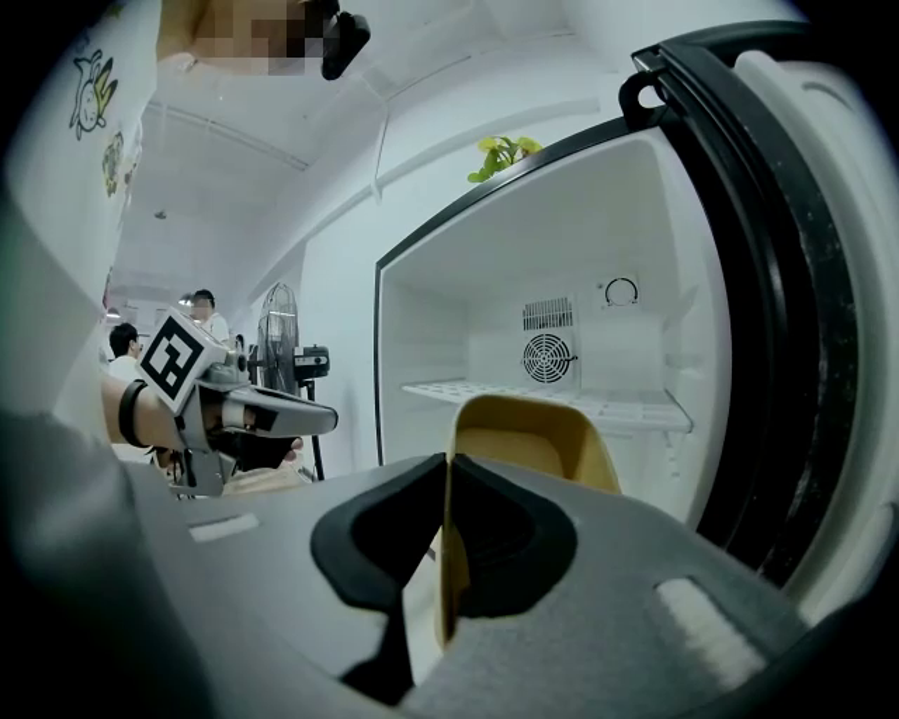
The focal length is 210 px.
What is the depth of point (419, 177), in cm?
93.7
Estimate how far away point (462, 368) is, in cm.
44.3
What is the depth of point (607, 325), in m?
0.264
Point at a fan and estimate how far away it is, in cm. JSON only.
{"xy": [548, 358], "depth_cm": 32.8}
